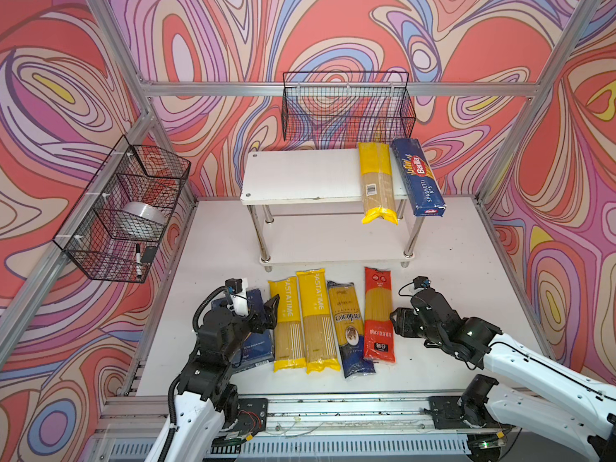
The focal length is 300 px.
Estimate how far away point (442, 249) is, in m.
1.08
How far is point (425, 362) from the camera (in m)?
0.84
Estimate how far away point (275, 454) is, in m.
0.70
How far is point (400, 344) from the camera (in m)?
0.86
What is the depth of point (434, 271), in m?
1.02
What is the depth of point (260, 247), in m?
0.91
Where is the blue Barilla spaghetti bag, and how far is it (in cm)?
(428, 204), 68.9 cm
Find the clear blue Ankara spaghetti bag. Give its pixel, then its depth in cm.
(356, 356), 81.8 cm
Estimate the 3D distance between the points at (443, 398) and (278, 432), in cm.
41.9
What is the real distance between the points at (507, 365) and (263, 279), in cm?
70.6
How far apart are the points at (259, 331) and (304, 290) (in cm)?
25.4
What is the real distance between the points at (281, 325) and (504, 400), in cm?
55.9
